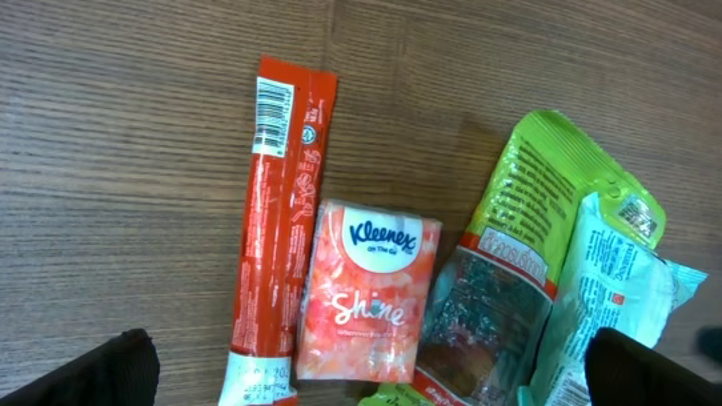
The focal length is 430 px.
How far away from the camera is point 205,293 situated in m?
0.187

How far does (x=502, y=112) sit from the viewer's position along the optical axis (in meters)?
0.231

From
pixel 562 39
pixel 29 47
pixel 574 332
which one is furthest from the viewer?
pixel 562 39

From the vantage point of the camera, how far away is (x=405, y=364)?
0.191 metres

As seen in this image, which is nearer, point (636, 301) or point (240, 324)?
point (240, 324)

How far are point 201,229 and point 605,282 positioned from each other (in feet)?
0.629

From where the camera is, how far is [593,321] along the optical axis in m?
0.202

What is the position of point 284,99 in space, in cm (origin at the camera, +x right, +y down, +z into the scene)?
(-3.3, -4.5, 18.6)

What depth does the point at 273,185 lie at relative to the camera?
0.184 m

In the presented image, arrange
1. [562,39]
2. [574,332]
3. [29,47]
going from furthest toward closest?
[562,39] > [574,332] > [29,47]

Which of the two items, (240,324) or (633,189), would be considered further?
(633,189)

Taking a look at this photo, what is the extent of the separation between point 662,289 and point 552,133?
0.310ft

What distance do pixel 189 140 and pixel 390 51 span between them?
0.331 ft

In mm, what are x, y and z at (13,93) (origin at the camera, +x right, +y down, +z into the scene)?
(-126, -40, 159)

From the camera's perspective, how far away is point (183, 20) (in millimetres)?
176

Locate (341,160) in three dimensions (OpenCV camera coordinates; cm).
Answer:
(-0.9, -2.0, 20.3)

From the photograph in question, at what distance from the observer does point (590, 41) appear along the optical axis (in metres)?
0.248

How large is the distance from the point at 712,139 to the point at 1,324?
0.411 metres

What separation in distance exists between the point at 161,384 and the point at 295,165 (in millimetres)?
108

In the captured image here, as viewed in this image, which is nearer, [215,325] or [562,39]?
[215,325]

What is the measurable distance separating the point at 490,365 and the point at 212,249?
139mm

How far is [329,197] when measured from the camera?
7.98 inches

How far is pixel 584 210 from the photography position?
22.6cm
